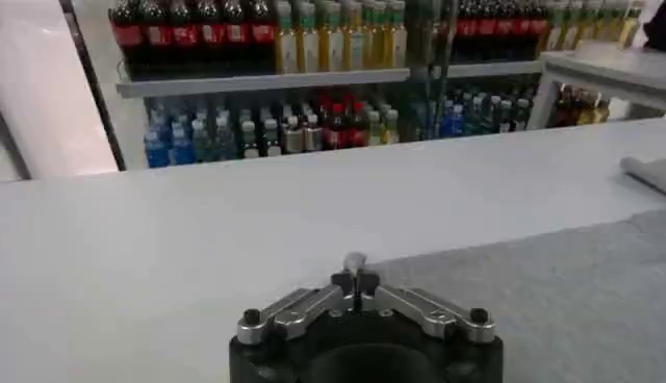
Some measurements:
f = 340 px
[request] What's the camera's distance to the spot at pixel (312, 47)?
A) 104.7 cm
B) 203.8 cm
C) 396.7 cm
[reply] A
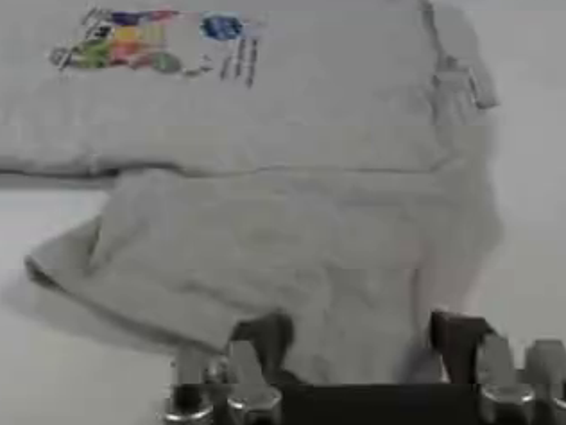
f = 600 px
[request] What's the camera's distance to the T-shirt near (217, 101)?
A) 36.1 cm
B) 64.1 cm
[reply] A
